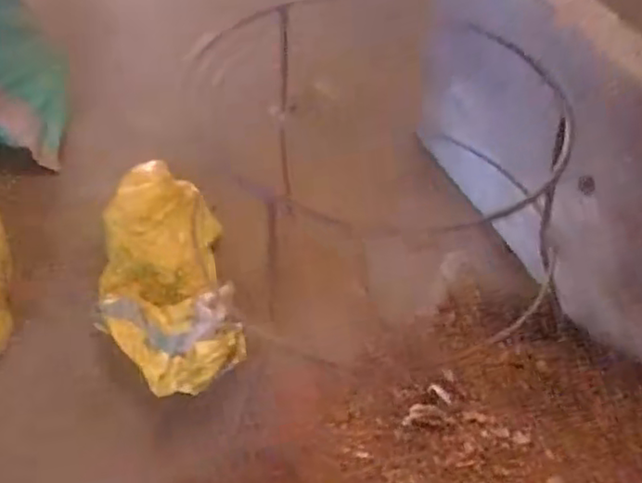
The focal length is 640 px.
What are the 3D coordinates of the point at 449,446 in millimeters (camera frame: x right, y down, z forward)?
(234, 373, 1168)

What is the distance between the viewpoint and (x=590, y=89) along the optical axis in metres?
1.191

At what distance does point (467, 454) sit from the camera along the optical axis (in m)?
1.148

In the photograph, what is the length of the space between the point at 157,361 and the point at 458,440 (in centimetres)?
55.7

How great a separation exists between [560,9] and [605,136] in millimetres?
246

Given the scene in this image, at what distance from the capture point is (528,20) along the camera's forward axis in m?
1.224

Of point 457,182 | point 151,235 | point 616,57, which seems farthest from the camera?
point 457,182

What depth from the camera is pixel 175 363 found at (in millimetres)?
1084

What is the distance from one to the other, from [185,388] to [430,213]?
69.7 cm

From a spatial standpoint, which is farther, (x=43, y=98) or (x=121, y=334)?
(x=43, y=98)

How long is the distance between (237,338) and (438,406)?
396 mm

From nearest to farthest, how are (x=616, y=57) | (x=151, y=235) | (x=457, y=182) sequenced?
(x=616, y=57)
(x=151, y=235)
(x=457, y=182)

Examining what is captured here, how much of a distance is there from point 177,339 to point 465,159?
2.468ft

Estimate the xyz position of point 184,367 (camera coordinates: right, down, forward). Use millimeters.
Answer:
(-233, 214, 1089)

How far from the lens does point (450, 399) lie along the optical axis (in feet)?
3.932

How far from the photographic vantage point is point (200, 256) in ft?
4.334

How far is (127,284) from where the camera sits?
1.318m

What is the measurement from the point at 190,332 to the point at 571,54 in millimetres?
862

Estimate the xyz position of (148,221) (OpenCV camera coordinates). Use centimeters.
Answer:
(-34.8, -4.0, 129.8)

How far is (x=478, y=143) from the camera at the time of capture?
4.675ft

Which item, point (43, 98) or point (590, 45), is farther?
point (43, 98)

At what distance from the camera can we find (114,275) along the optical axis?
1.266 m

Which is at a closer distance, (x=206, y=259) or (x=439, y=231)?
(x=206, y=259)
